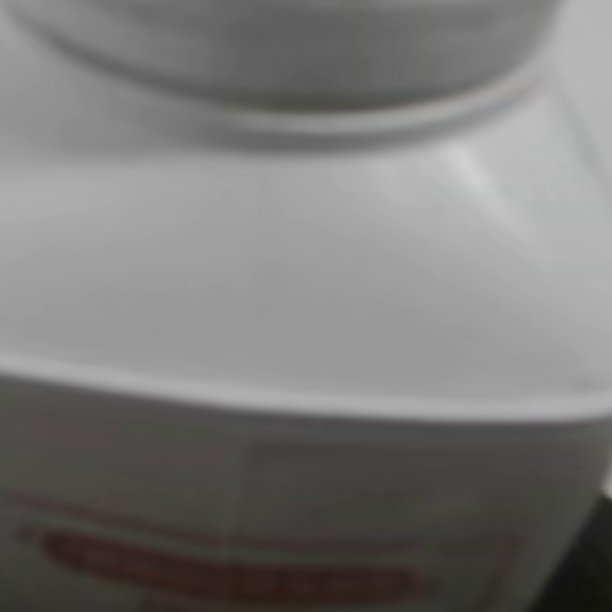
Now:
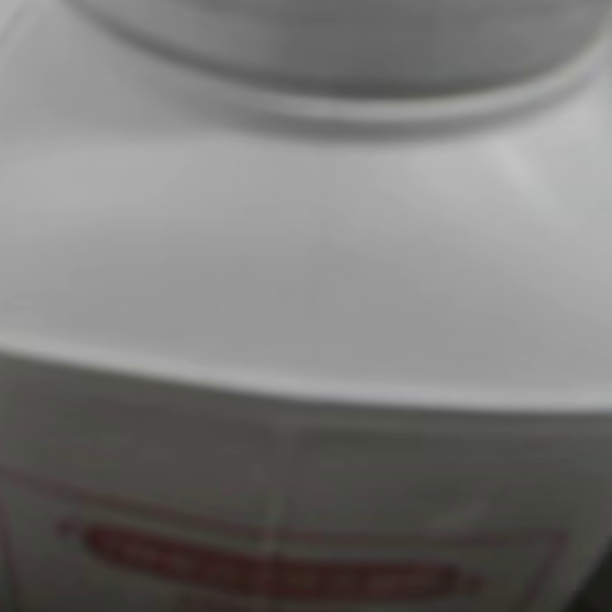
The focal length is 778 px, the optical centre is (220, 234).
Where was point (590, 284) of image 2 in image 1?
[570, 78]
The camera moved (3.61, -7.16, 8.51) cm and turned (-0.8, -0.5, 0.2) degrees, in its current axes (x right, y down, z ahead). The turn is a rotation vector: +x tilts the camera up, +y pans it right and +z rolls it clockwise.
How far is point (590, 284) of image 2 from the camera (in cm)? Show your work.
Same point in image 1: (570, 78)
Lens distortion: small
Without the rotation = (570, 78) rotated by (0.8, 0.5, -0.2) degrees = (579, 65)
Shift in y = 65 − 284 = -219 px
Pixels from centre = 65 − 234 = -169 px
Depth = (focal length × move down − pixels from centre × move ahead) ÷ shift = (778 × (-7.16) − (-169) × 8.51) ÷ (-219) = (-5570.48 − (-1438.19)) ÷ (-219) = -4132.29 ÷ (-219) = 18.9 cm
